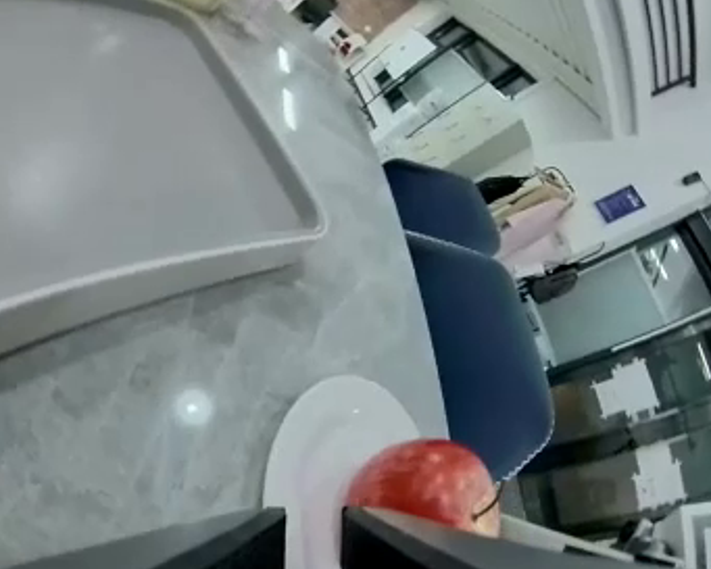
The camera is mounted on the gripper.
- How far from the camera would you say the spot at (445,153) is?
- Approximately 404.4 centimeters.
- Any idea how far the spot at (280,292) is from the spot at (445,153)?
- Approximately 437.3 centimeters.
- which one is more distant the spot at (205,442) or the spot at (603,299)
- The spot at (603,299).
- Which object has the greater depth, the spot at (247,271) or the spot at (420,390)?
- The spot at (420,390).
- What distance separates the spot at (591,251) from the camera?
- Approximately 282.7 centimeters.
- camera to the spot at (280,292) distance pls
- Approximately 19.3 centimeters.
